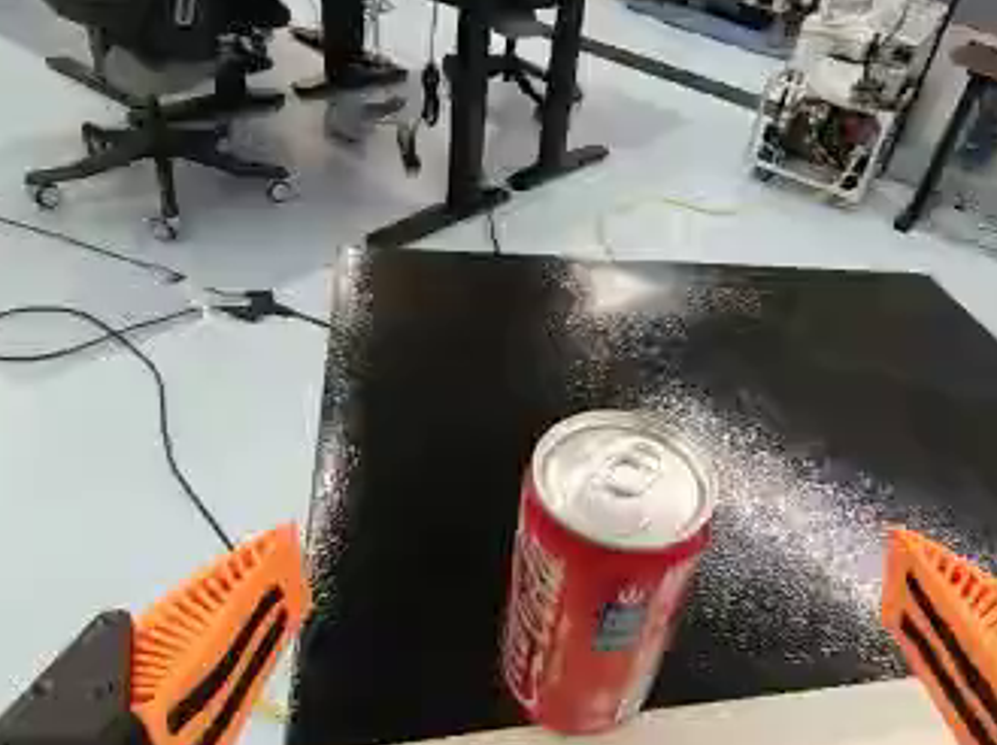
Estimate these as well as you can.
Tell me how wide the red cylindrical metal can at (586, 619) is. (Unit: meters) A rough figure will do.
About 0.05 m
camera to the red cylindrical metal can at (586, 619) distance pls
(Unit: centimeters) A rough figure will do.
About 21 cm
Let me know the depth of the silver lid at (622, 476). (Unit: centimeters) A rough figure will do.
About 21 cm
